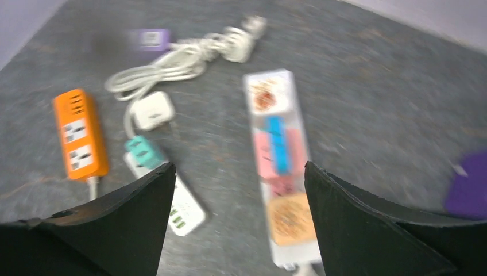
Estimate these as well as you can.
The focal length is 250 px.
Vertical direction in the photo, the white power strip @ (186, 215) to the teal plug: up.
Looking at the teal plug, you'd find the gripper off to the right in this shot.
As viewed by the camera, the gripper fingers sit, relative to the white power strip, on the right.
